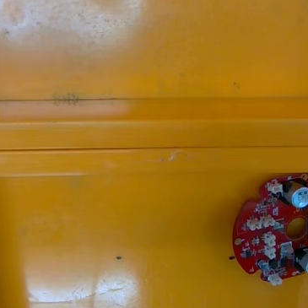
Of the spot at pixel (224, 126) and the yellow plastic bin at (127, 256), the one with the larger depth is the yellow plastic bin at (127, 256).
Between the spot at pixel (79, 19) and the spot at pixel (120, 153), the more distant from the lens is the spot at pixel (79, 19).
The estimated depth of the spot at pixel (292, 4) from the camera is 22.5 cm.
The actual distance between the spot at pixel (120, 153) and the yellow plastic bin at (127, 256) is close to 12.4 cm.
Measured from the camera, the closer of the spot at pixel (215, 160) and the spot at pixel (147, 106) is the spot at pixel (215, 160).
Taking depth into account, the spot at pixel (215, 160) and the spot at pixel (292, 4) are 12.4 cm apart.
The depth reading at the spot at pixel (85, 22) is 22.6 cm.
